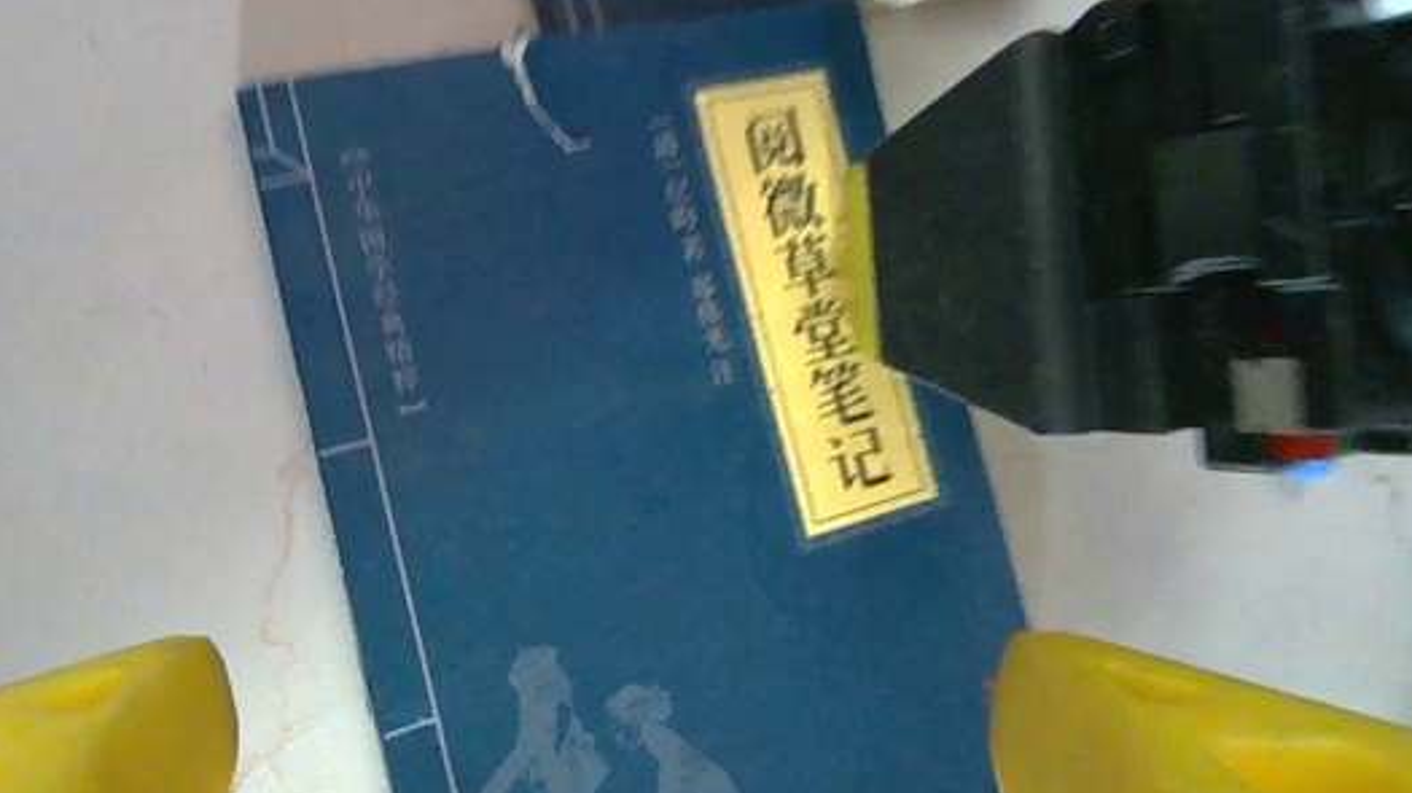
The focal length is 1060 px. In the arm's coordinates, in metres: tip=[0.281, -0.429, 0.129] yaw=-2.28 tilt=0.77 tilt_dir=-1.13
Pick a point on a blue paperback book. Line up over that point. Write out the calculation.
Blue paperback book: at (681, 579)
Going straight down, the gripper lands at: (404, 623)
Error right in the picture ≈ 0.051 m
Error up in the picture ≈ 0.007 m
Picture right, in the arm's axes = (cos(yaw), sin(yaw)) = (cos(-2.28), sin(-2.28)) = (-0.651, -0.759)
Picture up, in the arm's axes = (-sin(yaw), cos(yaw)) = (0.759, -0.651)
Move = error right * picture right + error up * picture up = 0.051 * (-0.651, -0.759) + 0.007 * (0.759, -0.651) = (-0.028, -0.043) m
New position = tip + move = (0.281, -0.429) + (-0.028, -0.043) = (0.253, -0.472) m
Distance to move = sqrt((-0.028)^2 + (-0.043)^2) = 0.051 m
Lined up before moving (within 0.02 m)? 0.051 >= 0.02, so no
